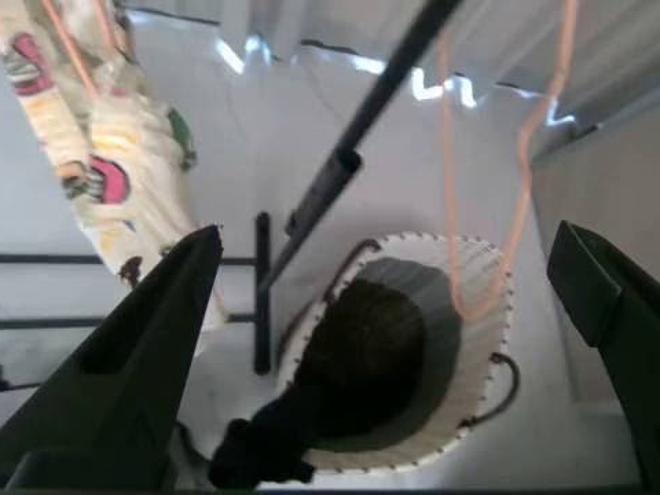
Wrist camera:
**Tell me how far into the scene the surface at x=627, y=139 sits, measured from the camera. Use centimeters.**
Depth: 118.3 centimeters.

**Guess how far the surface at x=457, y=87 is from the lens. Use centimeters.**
Approximately 146.4 centimeters.

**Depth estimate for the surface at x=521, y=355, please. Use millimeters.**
Estimated at 1290 millimeters.

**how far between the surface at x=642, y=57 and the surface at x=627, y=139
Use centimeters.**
Roughly 32.1 centimeters.

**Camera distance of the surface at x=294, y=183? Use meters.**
About 1.221 meters from the camera.

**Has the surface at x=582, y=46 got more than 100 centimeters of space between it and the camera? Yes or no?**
Yes.

